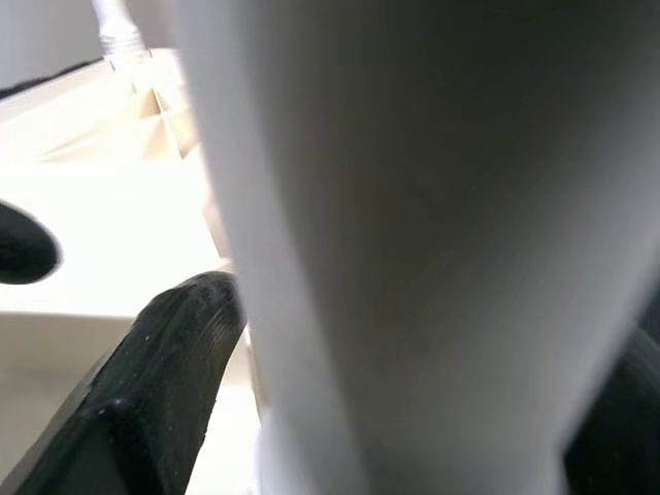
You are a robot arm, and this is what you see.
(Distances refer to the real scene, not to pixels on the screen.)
[INFO] the spot at pixel (x=340, y=231) to the spot at pixel (x=509, y=109) dist: 0.9 in
[INFO] Distance (the spot at pixel (x=240, y=98), the spot at pixel (x=553, y=184)): 1.2 in
[INFO] the spot at pixel (x=553, y=184) depth estimate: 1.6 in
[INFO] depth separation the spot at pixel (x=340, y=231) to the spot at pixel (x=223, y=356): 1.2 in
[INFO] the spot at pixel (x=509, y=109) distance from viewpoint: 1.5 in
[INFO] the spot at pixel (x=557, y=451) to the spot at pixel (x=164, y=360) straight line: 2.4 in
[INFO] more remote of the spot at pixel (x=240, y=98) and the spot at pixel (x=557, y=451): the spot at pixel (x=557, y=451)
[INFO] measured depth of the spot at pixel (x=164, y=360): 2.4 in
